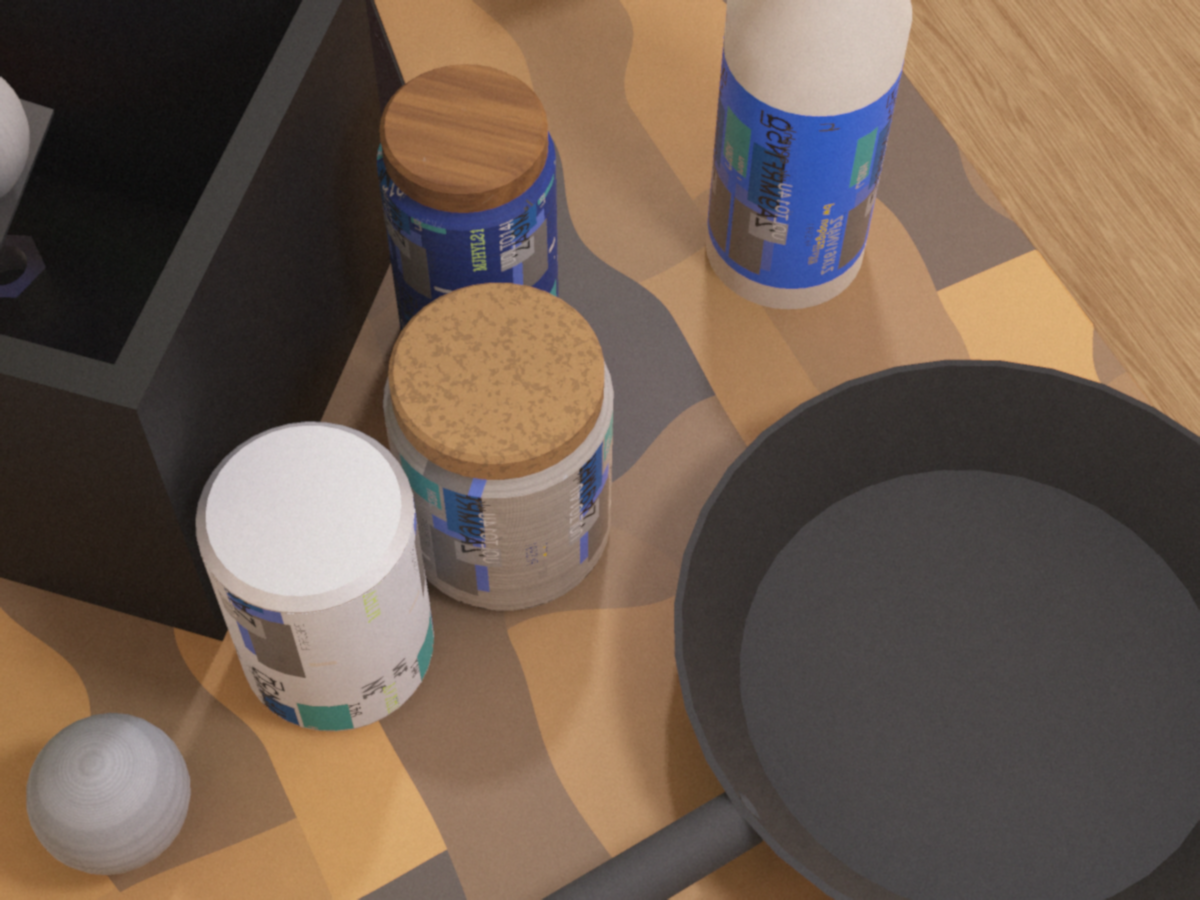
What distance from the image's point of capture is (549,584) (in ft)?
2.44

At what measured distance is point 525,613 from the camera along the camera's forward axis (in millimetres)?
761

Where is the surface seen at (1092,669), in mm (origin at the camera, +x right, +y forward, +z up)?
(189, 746, -84)

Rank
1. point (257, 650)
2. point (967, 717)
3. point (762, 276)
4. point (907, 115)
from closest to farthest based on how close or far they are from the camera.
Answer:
point (257, 650)
point (967, 717)
point (762, 276)
point (907, 115)

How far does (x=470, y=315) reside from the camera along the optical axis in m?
0.69

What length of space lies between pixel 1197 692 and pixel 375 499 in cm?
32.4

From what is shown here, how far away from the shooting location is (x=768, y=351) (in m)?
0.82

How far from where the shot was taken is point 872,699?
29.11 inches

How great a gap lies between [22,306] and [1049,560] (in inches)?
17.20

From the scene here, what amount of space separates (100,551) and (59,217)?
0.675 feet

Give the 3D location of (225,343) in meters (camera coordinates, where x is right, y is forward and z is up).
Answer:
(-0.129, 0.671, 0.037)

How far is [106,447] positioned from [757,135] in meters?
0.28

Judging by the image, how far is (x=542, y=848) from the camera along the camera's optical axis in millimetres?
713

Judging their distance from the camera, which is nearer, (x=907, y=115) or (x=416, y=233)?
(x=416, y=233)

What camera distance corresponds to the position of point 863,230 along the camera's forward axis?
814 millimetres

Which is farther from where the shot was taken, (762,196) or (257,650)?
(762,196)

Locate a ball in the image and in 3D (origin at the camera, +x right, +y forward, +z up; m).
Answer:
(108, 794), at (-0.168, 0.665, -0.118)

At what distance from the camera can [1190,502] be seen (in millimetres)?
758
